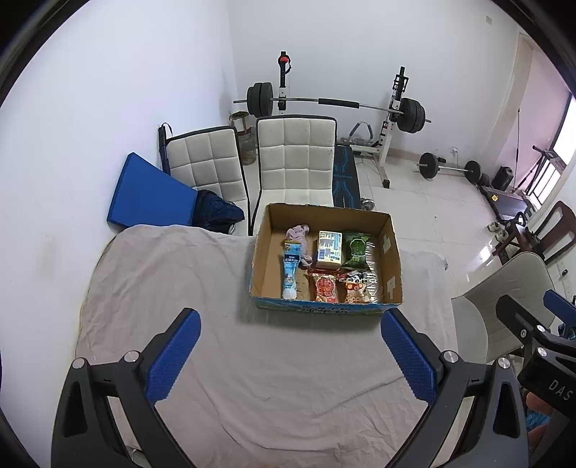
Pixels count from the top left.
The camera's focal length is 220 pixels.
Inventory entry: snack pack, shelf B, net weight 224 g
From where the camera sits, does the point at column 383, row 198 lie nearer than the point at column 311, row 144? no
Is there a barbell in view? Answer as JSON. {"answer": "yes"}
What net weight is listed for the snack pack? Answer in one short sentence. The listed net weight is 224 g.
Compare the depth of the point at column 350, row 365 and the point at column 115, row 280. Which is farther? the point at column 115, row 280
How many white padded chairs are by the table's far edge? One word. Two
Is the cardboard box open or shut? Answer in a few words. It is open.
nearer the camera? the cloth-covered tabletop seen at column 173, row 288 or the point at column 379, row 103 the cloth-covered tabletop seen at column 173, row 288
Could you check which is nearer to the camera, the point at column 381, row 215 or the point at column 355, row 59? the point at column 381, row 215
